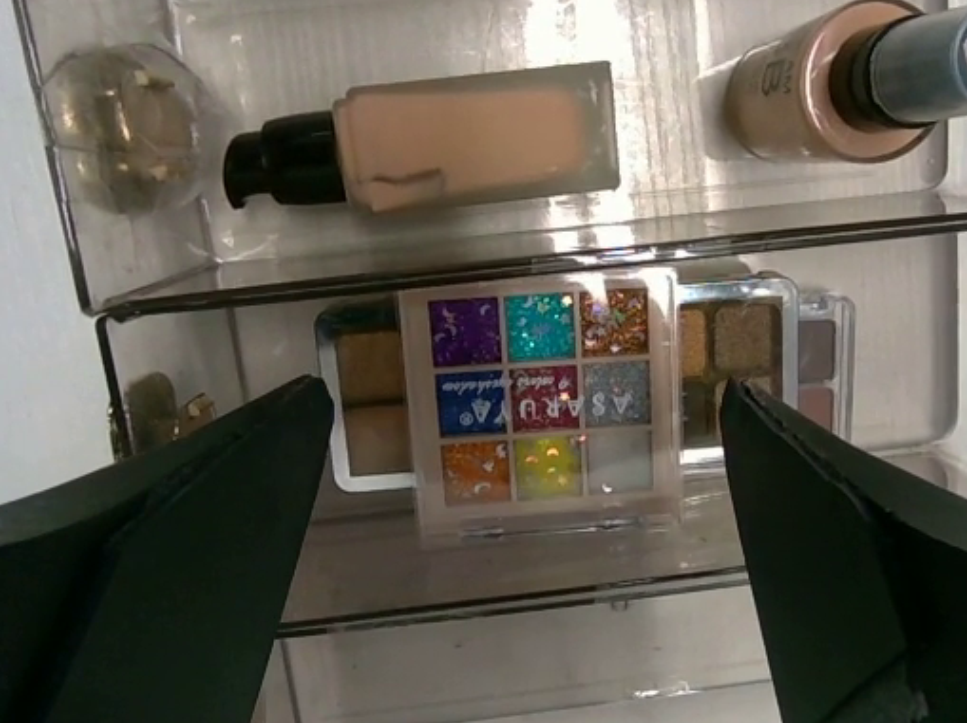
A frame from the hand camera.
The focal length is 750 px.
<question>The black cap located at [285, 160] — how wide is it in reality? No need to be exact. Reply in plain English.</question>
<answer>Maybe 0.02 m.</answer>
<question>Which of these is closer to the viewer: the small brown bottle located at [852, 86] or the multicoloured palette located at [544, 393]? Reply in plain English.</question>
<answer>The small brown bottle, by the look of it.</answer>
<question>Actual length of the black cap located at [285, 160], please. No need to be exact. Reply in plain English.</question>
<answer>Estimated 0.03 m.</answer>
